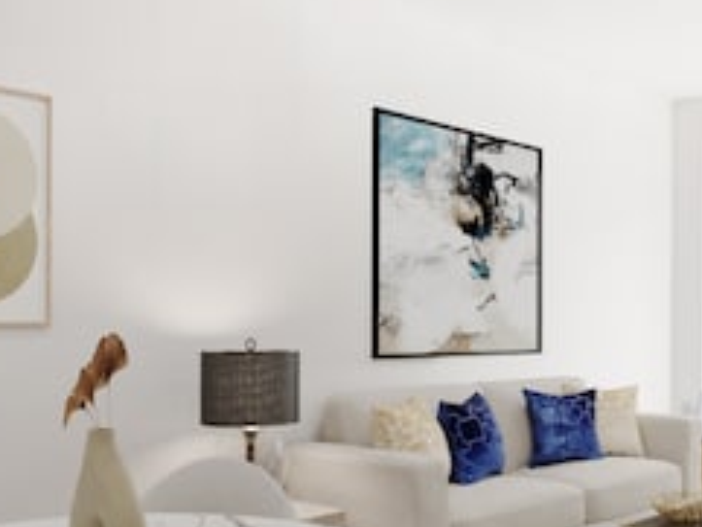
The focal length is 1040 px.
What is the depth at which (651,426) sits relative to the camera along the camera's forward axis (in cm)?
543

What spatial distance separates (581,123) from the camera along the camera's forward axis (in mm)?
6079

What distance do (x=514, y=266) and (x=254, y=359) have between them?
85.0 inches

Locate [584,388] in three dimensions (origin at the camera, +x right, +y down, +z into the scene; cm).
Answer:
(128, 69, 555)

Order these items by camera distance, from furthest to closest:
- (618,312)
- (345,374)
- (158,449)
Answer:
(618,312) > (345,374) > (158,449)

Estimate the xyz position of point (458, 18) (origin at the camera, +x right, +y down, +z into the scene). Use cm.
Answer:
(55, -121, 520)

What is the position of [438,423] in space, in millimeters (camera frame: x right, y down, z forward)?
(395, 714, 4594)

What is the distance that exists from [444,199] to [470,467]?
136 centimetres

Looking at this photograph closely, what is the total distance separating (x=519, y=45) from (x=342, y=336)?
202 centimetres

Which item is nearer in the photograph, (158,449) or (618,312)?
(158,449)

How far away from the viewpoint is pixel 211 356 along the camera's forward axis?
3799 mm

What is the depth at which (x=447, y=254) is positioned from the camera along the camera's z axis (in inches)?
203

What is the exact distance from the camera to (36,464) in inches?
142

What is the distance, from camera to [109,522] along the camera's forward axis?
1774 millimetres

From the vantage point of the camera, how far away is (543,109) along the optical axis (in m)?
5.82

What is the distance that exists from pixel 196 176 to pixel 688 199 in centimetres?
384

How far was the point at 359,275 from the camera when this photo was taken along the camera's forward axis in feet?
15.6

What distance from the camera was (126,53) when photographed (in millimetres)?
3950

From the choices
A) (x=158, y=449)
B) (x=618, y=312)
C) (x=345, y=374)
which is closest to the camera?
(x=158, y=449)

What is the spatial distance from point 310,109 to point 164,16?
765 mm

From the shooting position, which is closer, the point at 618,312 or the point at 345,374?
the point at 345,374

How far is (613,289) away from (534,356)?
3.00ft

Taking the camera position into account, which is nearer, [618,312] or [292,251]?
[292,251]
